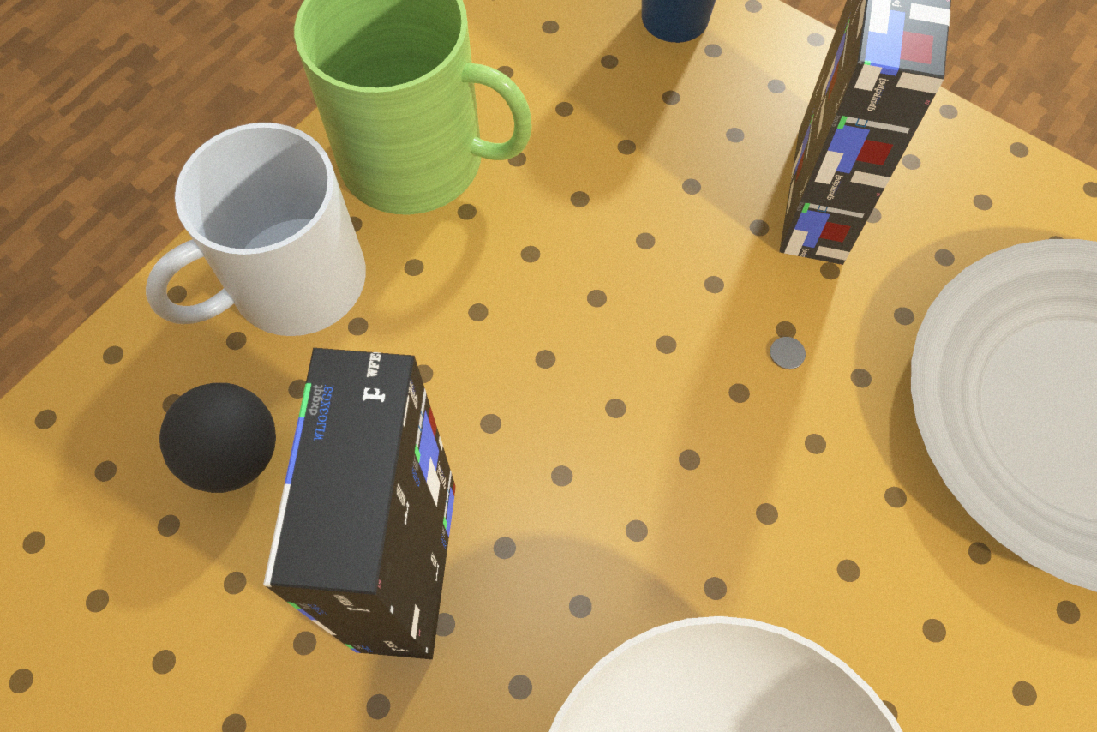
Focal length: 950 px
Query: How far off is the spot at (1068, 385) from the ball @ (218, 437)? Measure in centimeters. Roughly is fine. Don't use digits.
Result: Forty-five centimetres.
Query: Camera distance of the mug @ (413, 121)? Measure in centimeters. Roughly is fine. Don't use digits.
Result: Fifty-one centimetres.
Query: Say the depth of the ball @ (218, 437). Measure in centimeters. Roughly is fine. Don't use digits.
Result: Forty-seven centimetres.
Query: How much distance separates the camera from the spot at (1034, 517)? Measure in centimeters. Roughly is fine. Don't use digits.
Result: Forty-nine centimetres.
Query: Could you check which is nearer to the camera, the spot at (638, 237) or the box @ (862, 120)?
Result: The box @ (862, 120).
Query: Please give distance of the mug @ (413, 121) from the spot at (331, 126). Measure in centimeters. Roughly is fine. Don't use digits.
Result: Five centimetres.
